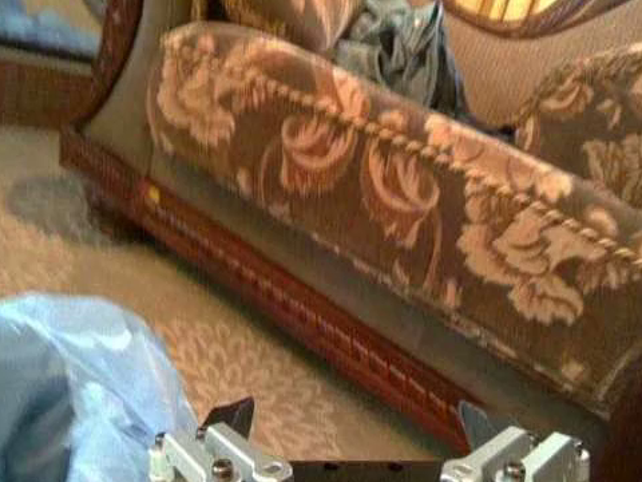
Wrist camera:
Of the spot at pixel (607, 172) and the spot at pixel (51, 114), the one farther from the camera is the spot at pixel (51, 114).
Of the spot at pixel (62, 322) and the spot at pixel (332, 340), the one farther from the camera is the spot at pixel (332, 340).
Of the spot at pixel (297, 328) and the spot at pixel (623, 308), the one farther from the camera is the spot at pixel (297, 328).
